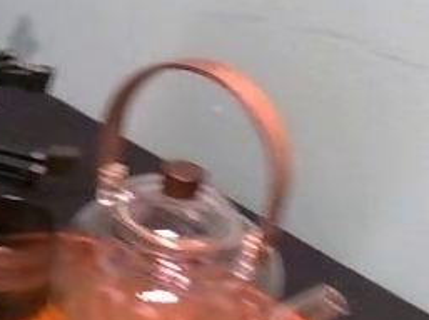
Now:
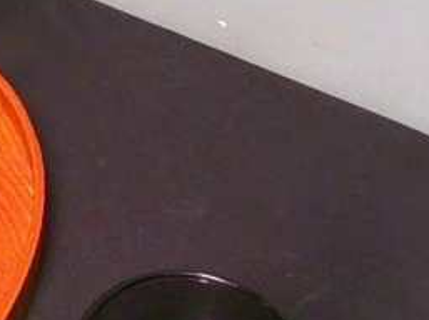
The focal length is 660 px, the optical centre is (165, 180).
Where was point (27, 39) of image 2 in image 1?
hidden
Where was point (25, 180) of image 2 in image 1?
out of view
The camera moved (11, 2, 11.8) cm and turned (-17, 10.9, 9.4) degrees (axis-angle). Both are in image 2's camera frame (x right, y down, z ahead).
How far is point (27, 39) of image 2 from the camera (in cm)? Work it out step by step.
Same point in image 1: hidden, so can't triangulate
Depth ≈ 40.4 cm
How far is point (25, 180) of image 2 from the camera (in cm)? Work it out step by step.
Same point in image 1: out of view, so can't triangulate
Depth ≈ 30.0 cm
